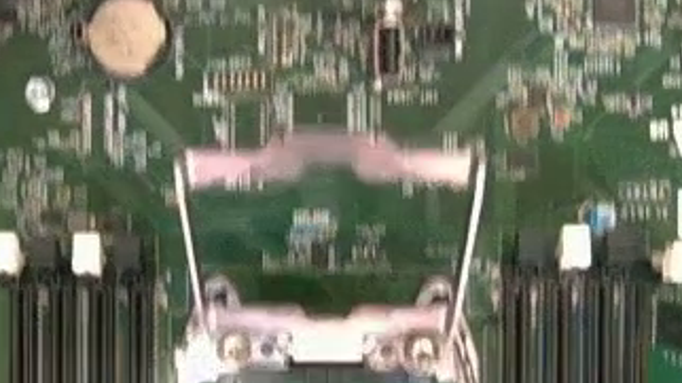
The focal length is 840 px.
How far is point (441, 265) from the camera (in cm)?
21.2
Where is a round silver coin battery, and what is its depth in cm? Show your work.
Location: (130, 37)
Endpoints: (97, 4), (155, 62)
Apparent size = sqrt((155 - 97)**2 + (62 - 4)**2) = 82 px
True size ~ 2.1 cm
Depth = focal length * true size / apparent size = 840 * 2.1 / 82 = 21.5 cm
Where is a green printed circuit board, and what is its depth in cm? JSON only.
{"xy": [306, 47], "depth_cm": 21.4}
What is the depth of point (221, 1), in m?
0.21
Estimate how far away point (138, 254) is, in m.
0.20
